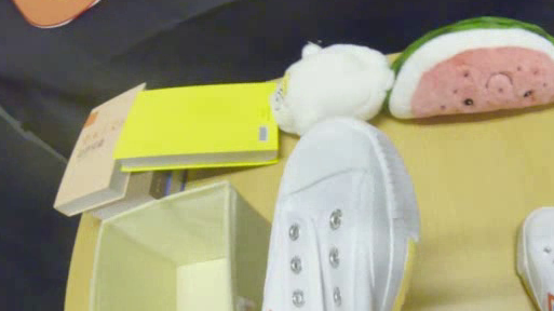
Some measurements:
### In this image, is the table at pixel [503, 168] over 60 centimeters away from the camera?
Nope

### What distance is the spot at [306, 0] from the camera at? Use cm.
58.5 centimeters

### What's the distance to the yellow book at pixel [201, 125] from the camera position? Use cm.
54.2 centimeters

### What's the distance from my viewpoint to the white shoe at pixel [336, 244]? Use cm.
14.2 centimeters

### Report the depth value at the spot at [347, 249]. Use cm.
13.5 centimeters

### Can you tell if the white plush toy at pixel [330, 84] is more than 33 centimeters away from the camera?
Yep

